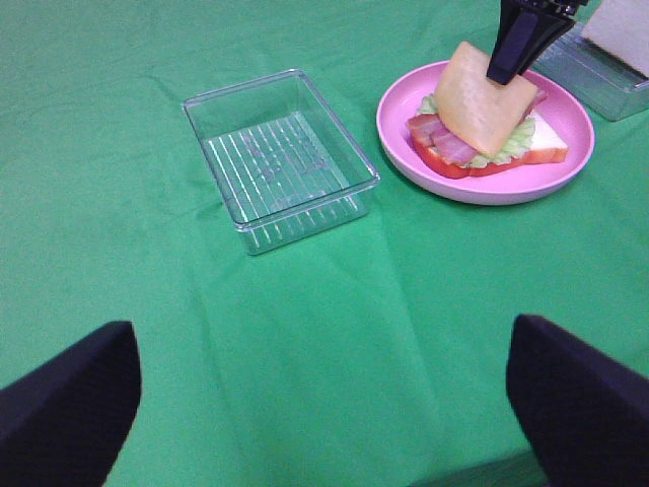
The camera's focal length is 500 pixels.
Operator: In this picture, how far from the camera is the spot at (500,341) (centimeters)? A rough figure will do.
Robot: 38 cm
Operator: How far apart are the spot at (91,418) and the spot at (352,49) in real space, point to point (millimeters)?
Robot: 618 mm
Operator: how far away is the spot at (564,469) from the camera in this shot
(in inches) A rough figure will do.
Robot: 4 in
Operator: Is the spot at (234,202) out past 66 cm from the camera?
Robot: no
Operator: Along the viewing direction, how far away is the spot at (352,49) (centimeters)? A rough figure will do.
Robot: 65 cm
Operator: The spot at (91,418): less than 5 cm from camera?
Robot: no
